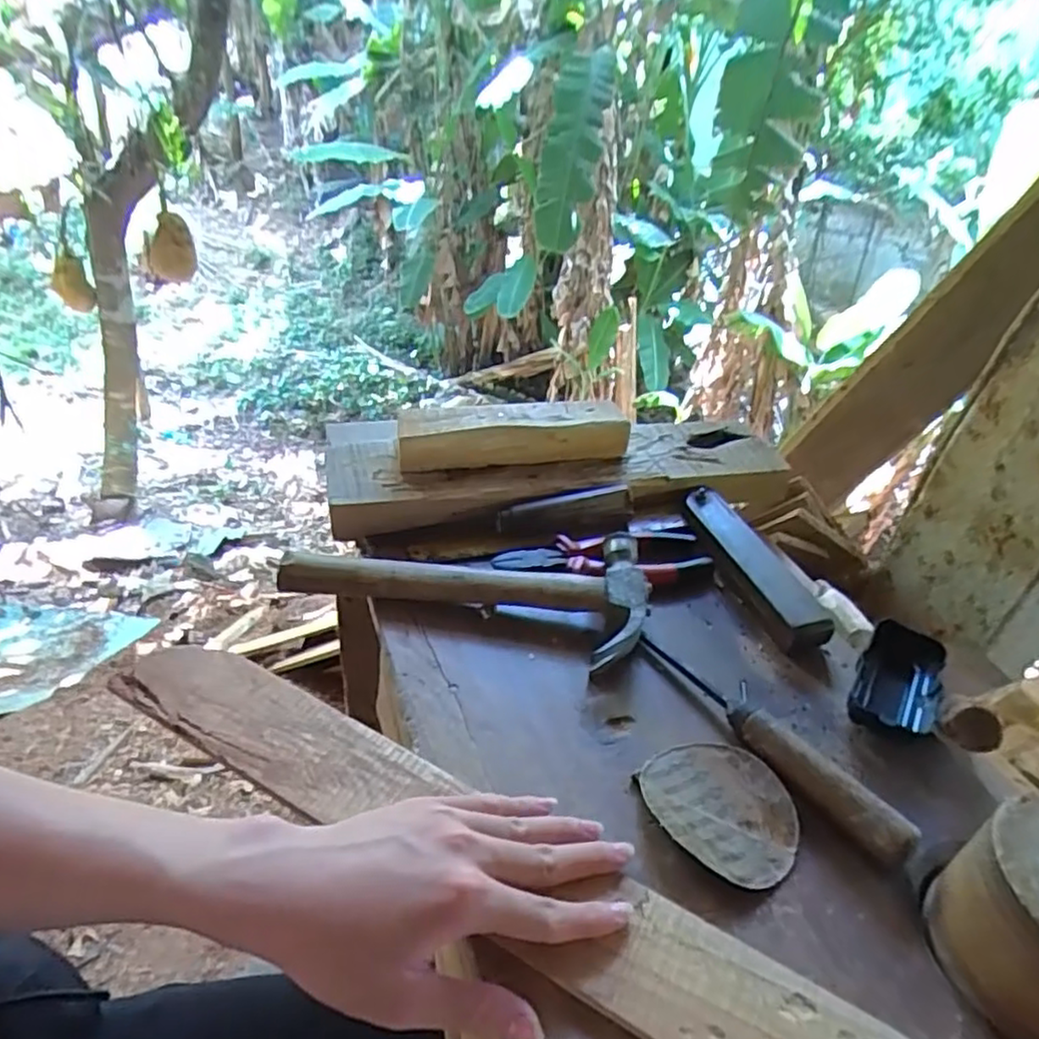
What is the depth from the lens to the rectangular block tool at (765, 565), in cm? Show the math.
Opposite edges: (696, 489), (818, 646)
Actual size parallel to the image plane ≈ 16.8 cm
Apparent size = sqrt((818 - 696)^2 + (646 - 489)^2) = 199 px
Focal length ≈ 680 px
Distance from the camera = focal length * actual size / apparent size = 680 * 16.8 / 199 = 57.4 cm
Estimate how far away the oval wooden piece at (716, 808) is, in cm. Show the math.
Opposite edges: (653, 756), (788, 875)
Actual size parallel to the image plane ≈ 10.8 cm
Apparent size = sqrt((788 - 653)^2 + (875 - 756)^2) = 180 px
Distance from the camera = focal length * actual size / apparent size = 680 * 10.8 / 180 = 40.8 cm
